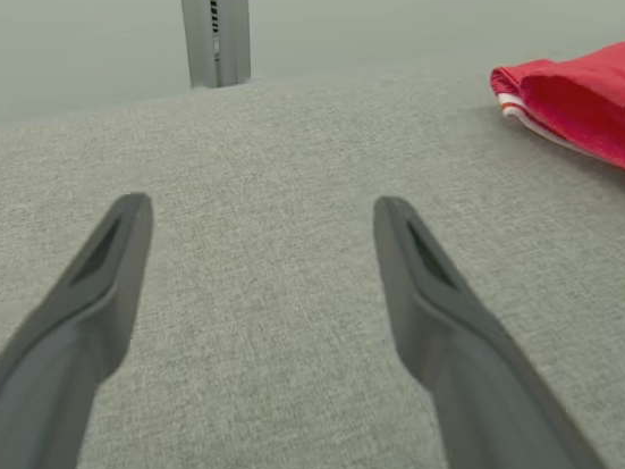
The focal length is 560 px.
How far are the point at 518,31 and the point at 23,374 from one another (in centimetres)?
82.9

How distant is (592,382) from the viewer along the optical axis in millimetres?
178

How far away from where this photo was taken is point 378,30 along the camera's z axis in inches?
27.44

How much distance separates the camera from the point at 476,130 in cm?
29.7

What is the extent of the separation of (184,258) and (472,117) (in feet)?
0.599

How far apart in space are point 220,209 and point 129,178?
2.09 inches

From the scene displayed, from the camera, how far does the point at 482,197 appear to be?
247 millimetres

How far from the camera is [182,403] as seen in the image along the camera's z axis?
16.5 centimetres

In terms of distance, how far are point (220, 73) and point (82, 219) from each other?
0.471 meters

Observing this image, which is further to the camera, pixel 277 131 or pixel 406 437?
pixel 277 131

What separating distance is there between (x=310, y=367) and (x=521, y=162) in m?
0.155

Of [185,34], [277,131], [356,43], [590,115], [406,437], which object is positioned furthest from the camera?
[356,43]

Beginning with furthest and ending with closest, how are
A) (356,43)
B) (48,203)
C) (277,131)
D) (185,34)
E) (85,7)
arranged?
(356,43) > (185,34) > (85,7) > (277,131) > (48,203)

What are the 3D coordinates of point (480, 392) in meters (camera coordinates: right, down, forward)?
(0.022, 0.021, 0.079)

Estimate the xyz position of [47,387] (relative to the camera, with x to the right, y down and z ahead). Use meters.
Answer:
(-0.033, 0.019, 0.066)

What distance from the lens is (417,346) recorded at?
93mm

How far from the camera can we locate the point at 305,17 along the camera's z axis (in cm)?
65.2

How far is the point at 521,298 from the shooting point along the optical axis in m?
0.202

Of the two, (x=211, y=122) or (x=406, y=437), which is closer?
(x=406, y=437)

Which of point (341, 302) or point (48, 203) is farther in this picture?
point (48, 203)

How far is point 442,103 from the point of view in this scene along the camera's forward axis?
326 mm

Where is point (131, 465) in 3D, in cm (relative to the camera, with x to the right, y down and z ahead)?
(-4.9, 6.2, 15.0)

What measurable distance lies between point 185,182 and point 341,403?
130mm
